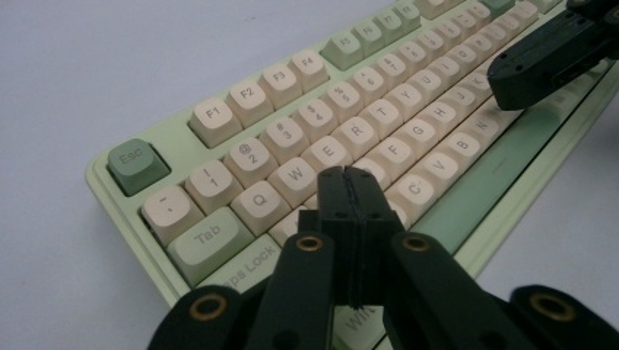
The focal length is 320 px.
(1) Hey, which is nearer the camera, point (189,289) or point (511,251)?
(1) point (189,289)
(2) point (511,251)
Solution: 1
(2) Which lies at a shorter distance from the camera: point (178,143) or point (105,123)?
(1) point (178,143)
(2) point (105,123)
Solution: 1
(3) Estimate depth: point (253,113).
(1) 0.15 m
(2) 0.31 m
Solution: 1
(4) How much distance separates the camera from point (482,244)?
(1) 0.04 m
(2) 0.02 m
(3) 0.13 m
(4) 0.07 m
Solution: 3
(5) How far is point (511,251) from point (178,143)?
(1) 0.10 m
(2) 0.28 m
(3) 0.06 m
(4) 0.16 m
Solution: 4
(6) What is the distance between point (105,123) and point (154,293), measured point to point?
(1) 0.11 m
(2) 0.06 m
Solution: 1
(7) What depth would a depth sensor at the camera report for point (154,293)?
(1) 0.39 m
(2) 0.23 m
(3) 0.13 m
(4) 0.08 m
Solution: 3
(8) Not the pixel distance, the real one: how far is point (189,289) from point (253,113)?
(1) 0.04 m
(2) 0.08 m
(3) 0.02 m
Solution: 2
